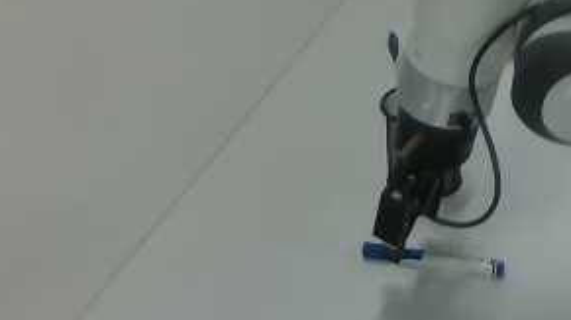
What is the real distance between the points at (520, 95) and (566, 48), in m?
0.054
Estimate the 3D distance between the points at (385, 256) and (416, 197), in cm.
7.3
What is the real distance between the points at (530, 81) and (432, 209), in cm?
31.1
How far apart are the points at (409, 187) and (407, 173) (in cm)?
1.3
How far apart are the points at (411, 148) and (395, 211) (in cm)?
5.8
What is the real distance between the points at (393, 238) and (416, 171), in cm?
6.6
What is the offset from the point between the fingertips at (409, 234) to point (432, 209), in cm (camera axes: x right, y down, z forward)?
2.4, -2.6, 1.7
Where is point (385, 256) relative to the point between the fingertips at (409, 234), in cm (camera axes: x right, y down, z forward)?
-2.5, 2.1, -4.0
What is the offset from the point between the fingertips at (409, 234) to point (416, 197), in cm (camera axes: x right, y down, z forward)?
0.2, -3.4, -8.1
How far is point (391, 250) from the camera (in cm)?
112.8
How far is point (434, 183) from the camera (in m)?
1.095
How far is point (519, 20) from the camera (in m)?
0.963
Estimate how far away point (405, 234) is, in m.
1.108
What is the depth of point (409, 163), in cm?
107.1
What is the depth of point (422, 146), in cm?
105.1
